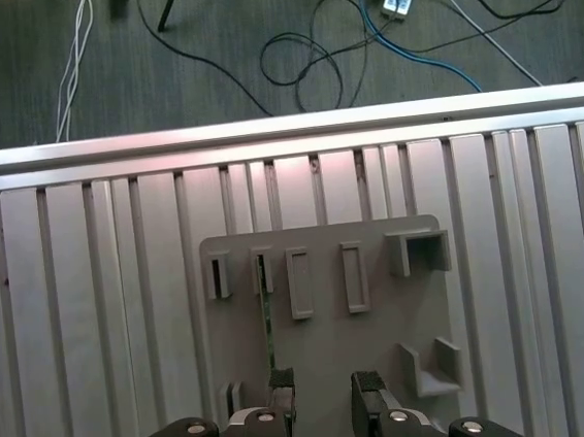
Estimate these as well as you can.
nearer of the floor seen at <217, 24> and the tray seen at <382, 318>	tray
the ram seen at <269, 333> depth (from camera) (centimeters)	33.5
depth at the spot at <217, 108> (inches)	47.2
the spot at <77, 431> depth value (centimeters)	34.0
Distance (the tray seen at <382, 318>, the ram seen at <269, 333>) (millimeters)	96
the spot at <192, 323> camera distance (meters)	0.350
